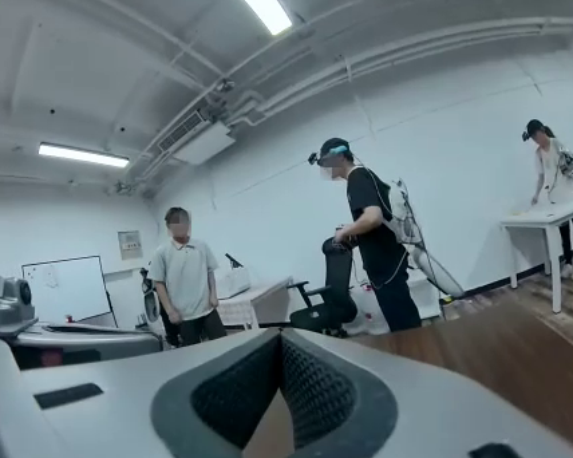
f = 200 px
Question: Is it the case that pixel x=173, y=102 is closer to the camera than pixel x=192, y=236?
Answer: yep

Question: Of pixel x=445, y=158 and pixel x=398, y=218, which one is farther from the camera?
Answer: pixel x=445, y=158

Question: depth of pixel x=311, y=220
Answer: 2.47 m

Question: I need to know which is nearer the camera, pixel x=415, y=126 or pixel x=352, y=315.
Answer: pixel x=352, y=315

